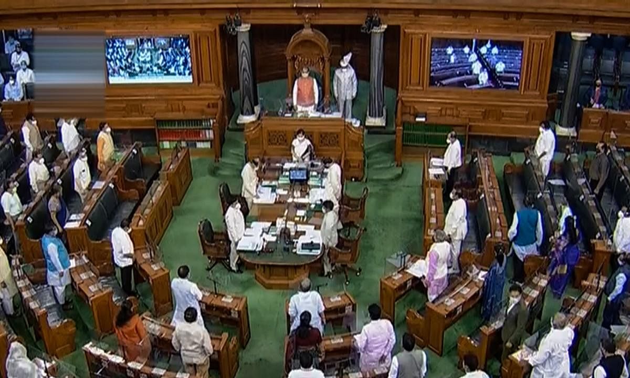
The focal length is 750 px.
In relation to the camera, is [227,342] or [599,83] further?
[599,83]

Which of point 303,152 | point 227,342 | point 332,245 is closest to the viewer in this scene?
point 227,342

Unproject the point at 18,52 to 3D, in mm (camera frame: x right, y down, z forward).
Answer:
(-6800, -3132, 17312)

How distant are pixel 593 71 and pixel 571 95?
1901mm

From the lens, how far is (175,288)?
399 inches

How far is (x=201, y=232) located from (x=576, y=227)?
6.06 m

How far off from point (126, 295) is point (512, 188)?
24.2 feet

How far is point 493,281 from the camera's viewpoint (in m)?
10.6

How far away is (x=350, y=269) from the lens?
493 inches

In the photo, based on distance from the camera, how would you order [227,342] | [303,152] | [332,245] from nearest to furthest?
[227,342]
[332,245]
[303,152]

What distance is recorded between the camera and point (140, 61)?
1623cm

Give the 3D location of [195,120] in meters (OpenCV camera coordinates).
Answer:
(-2.59, -1.48, 16.36)

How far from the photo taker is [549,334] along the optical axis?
898cm

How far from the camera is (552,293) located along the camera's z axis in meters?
11.8

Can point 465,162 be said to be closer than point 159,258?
No

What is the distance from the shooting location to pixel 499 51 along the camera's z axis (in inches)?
606

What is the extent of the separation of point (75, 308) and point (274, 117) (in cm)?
553

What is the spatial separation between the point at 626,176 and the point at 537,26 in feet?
12.0

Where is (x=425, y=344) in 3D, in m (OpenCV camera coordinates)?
(1.58, 2.21, 10.79)

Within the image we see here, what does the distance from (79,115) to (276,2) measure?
5.08 m

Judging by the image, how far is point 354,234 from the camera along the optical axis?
1359cm

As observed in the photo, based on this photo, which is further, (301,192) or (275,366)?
(301,192)

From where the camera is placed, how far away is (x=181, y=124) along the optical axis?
53.9 ft
